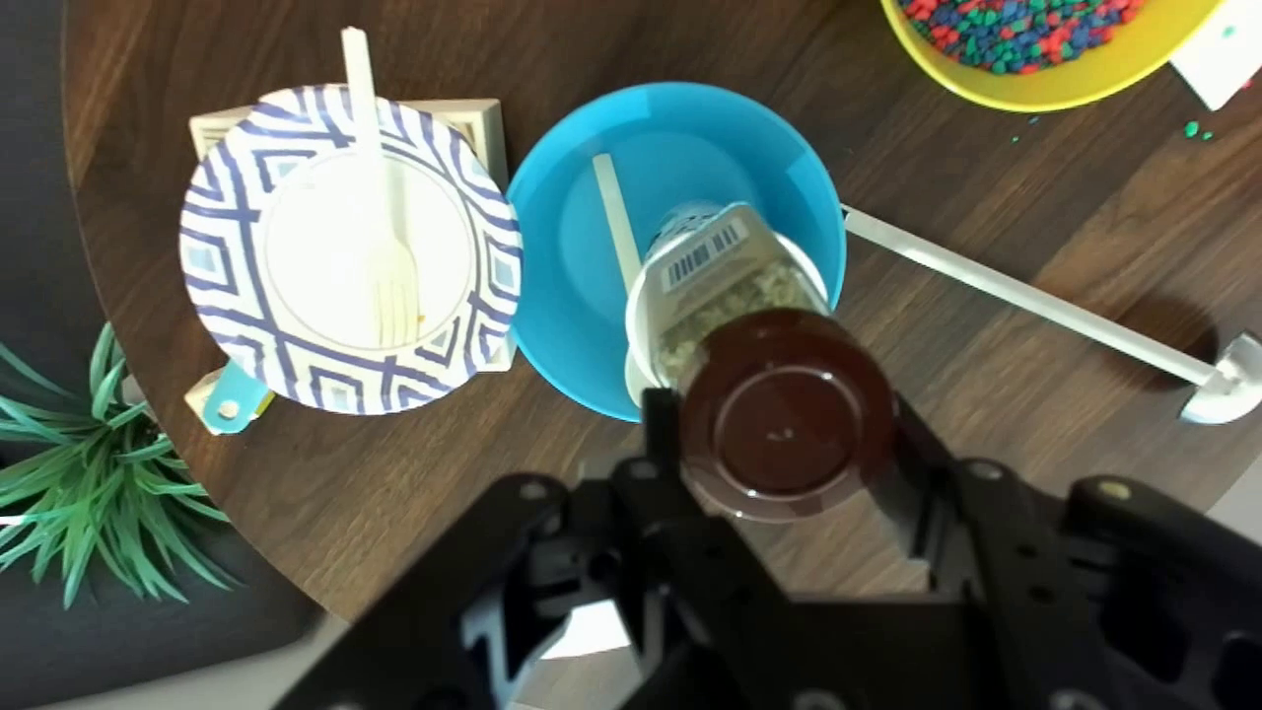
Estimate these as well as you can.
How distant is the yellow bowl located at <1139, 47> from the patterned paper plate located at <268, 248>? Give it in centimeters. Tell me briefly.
About 42.4 cm apart.
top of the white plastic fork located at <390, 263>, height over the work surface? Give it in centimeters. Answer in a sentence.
Its top is 8.1 cm up.
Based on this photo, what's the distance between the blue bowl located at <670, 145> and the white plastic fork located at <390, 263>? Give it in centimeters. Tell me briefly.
About 16.1 cm, straight-line.
